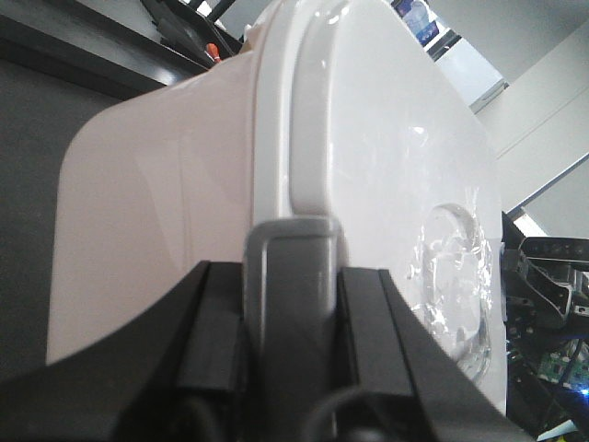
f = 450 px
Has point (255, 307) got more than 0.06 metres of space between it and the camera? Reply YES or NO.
YES
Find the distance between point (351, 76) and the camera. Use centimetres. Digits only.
13.8
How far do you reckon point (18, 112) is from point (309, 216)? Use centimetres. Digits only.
68.8
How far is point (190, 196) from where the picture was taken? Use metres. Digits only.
0.139
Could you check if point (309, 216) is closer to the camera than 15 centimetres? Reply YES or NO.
YES
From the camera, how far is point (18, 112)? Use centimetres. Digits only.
66.2
